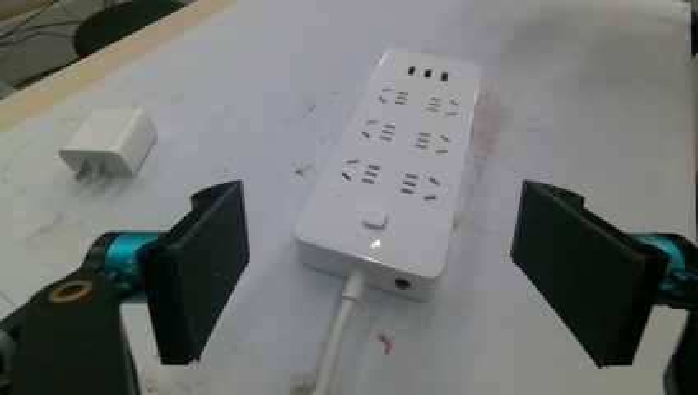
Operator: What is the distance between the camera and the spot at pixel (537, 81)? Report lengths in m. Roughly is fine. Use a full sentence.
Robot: Relative to the camera, the spot at pixel (537, 81) sits at a depth of 0.34 m.
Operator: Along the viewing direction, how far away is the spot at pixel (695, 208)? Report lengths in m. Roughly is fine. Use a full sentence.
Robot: The estimated depth of the spot at pixel (695, 208) from the camera is 0.25 m.
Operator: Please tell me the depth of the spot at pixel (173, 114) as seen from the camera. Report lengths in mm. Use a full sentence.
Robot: The spot at pixel (173, 114) is at a depth of 315 mm.
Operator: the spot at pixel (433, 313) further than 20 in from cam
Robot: Nope.
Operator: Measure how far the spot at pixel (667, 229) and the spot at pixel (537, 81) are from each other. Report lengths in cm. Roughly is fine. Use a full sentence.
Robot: The spot at pixel (667, 229) and the spot at pixel (537, 81) are 17 cm apart.
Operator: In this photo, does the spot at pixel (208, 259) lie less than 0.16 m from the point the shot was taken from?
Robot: Yep.
